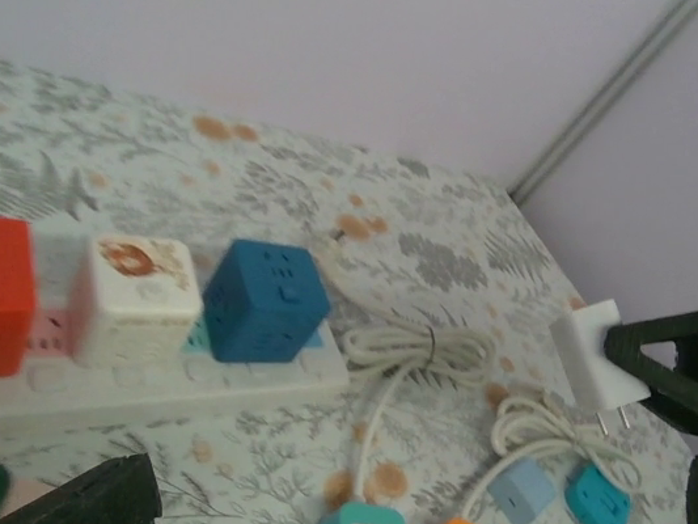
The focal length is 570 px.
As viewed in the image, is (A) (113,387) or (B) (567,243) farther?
(B) (567,243)

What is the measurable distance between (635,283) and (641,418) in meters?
0.21

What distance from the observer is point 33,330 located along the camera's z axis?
33.5cm

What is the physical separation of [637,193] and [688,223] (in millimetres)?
89

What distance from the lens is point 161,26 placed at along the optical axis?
1.812 feet

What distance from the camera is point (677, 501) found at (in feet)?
1.88

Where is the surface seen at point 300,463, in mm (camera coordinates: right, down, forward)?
(-33, 139, 392)

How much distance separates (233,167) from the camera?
0.59 m

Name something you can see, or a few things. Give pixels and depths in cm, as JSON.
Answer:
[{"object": "teal plug", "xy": [599, 502], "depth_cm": 48.7}, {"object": "light blue plug", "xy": [524, 491], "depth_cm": 43.7}]

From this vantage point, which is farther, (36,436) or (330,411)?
(330,411)

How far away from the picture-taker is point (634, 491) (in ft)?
1.67

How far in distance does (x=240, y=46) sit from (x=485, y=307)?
38.3cm

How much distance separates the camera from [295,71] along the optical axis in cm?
63.7

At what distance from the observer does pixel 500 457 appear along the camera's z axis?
490 millimetres

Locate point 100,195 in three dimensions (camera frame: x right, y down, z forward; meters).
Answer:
(-0.197, -0.052, 0.476)

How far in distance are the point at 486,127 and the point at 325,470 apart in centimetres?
58.3

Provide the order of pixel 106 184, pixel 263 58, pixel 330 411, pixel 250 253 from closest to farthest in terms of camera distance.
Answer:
pixel 250 253
pixel 330 411
pixel 106 184
pixel 263 58

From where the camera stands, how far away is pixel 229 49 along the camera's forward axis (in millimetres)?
592
